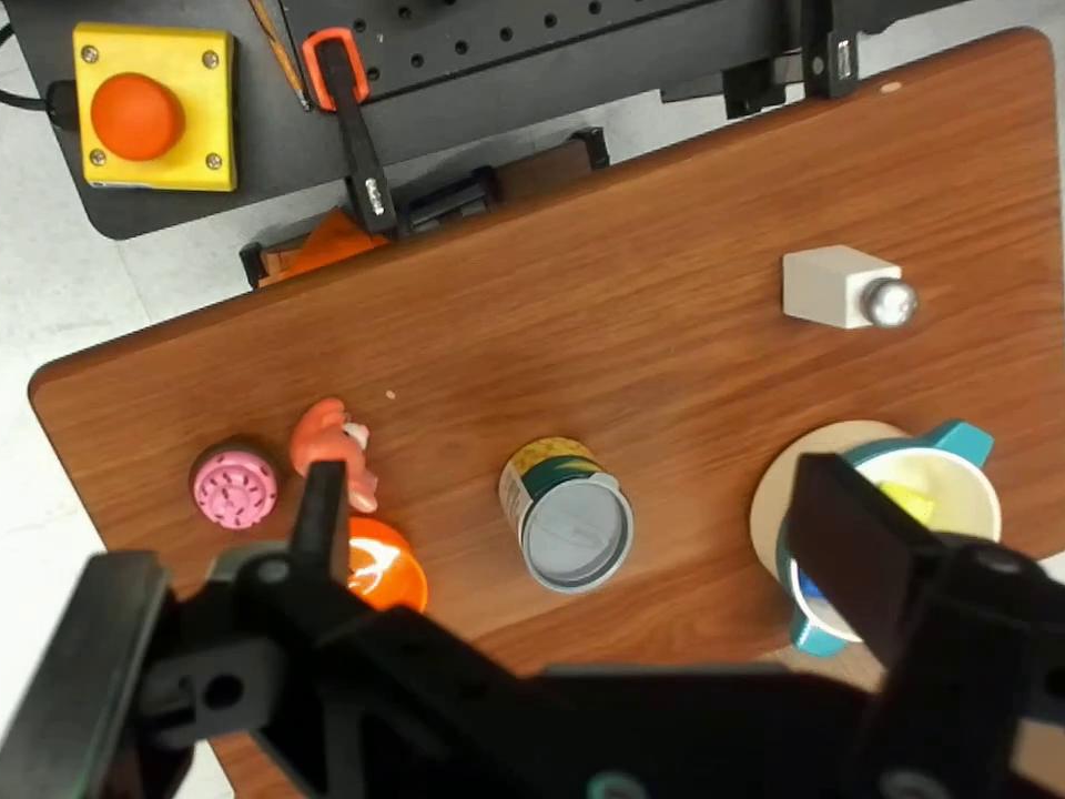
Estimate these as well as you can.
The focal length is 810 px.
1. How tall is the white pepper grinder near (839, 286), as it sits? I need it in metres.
approx. 0.079m
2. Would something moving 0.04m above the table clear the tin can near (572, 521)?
no
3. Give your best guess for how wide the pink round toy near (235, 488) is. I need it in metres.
approx. 0.043m
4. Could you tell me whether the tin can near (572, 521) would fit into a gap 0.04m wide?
no
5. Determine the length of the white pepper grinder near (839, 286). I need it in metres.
approx. 0.075m
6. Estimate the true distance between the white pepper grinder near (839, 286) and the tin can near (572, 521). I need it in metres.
approx. 0.186m
